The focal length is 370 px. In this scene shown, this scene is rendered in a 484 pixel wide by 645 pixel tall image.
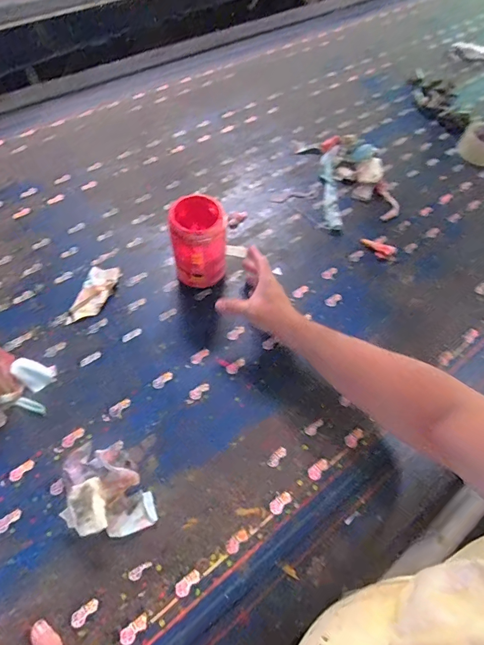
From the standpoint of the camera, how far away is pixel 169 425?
0.565 meters

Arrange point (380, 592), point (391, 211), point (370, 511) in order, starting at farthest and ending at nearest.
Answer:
point (391, 211)
point (370, 511)
point (380, 592)

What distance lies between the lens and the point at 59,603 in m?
0.454

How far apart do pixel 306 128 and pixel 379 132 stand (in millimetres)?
205

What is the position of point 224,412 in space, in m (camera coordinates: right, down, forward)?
(-0.027, 0.142, 0.582)

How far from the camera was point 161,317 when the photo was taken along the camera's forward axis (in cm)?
66.2

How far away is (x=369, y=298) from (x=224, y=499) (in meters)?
0.446

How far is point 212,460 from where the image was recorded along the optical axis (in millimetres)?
543

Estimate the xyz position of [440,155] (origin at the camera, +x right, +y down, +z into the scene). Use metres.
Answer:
(0.505, -0.424, 0.938)

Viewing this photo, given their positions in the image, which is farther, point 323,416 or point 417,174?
point 417,174

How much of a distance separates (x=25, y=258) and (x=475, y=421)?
2.574 feet

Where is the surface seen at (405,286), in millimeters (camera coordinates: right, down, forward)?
(326, -72, 735)

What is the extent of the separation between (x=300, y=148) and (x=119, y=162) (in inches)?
17.58

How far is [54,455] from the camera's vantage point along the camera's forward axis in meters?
0.541

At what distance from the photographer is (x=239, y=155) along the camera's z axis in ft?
2.992

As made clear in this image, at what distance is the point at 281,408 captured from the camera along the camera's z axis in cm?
59.1

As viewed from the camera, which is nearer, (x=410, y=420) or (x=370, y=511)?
(x=410, y=420)

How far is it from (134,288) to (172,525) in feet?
1.330

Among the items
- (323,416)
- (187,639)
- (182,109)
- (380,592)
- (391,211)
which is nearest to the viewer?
(380,592)

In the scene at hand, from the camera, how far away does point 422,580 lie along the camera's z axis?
31.7 centimetres

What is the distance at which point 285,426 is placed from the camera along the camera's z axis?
57.4cm

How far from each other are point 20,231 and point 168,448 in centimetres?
55.1

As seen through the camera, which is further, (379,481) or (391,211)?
(391,211)
